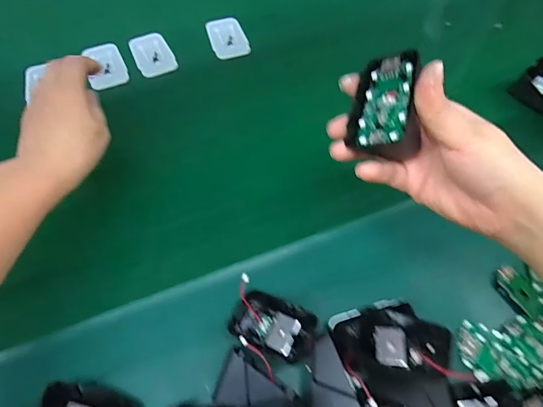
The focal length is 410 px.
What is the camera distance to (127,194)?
18.29 inches

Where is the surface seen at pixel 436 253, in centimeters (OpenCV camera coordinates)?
(16.1, 4.9, 39.3)

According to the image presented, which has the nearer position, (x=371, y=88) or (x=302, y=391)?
(x=371, y=88)

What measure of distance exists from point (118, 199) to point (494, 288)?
15.51 inches

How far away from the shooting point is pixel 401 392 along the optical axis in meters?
0.302

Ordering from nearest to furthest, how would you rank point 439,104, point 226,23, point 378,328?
point 439,104
point 378,328
point 226,23

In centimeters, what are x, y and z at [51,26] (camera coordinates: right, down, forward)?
(-71.3, -57.7, 135.2)

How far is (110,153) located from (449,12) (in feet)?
3.877

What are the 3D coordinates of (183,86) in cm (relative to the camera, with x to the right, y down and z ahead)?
(-11.2, -15.0, 52.4)

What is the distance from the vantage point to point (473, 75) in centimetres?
132.5

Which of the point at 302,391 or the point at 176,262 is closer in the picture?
the point at 302,391

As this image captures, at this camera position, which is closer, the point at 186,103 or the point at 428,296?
the point at 428,296

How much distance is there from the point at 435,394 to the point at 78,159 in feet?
1.062

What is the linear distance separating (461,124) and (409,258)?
19.1 cm

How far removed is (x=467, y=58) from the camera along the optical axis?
130.5 cm

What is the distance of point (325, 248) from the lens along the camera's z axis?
422 millimetres

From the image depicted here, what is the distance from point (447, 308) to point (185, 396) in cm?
24.5

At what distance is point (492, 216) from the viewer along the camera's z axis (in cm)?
25.6

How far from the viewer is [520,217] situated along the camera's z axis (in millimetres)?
247

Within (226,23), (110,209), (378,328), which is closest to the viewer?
(378,328)

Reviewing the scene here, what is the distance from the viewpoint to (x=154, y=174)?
490 millimetres

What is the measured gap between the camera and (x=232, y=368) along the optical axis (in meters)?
0.306

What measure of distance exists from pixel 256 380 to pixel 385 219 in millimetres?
208
